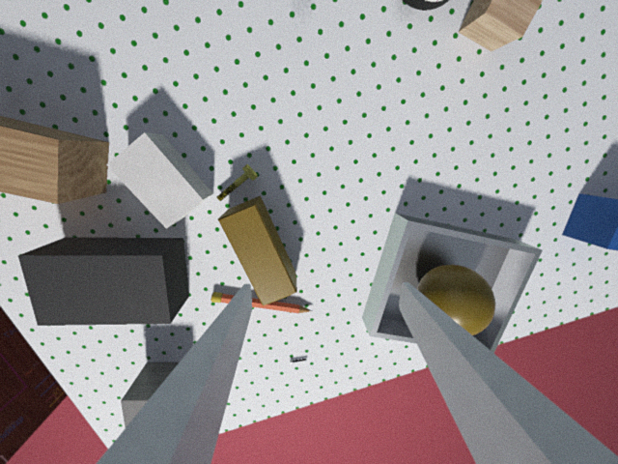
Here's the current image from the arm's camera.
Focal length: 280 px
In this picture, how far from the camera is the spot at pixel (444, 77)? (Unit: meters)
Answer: 0.247 meters.
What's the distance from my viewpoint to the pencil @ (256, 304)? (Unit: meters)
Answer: 0.286 meters.
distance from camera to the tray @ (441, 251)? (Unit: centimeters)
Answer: 29.0 centimeters.
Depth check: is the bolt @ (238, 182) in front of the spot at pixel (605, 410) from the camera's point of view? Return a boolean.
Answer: True
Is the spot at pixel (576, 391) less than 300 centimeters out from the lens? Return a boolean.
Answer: True
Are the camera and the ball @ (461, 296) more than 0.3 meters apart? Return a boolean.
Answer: False
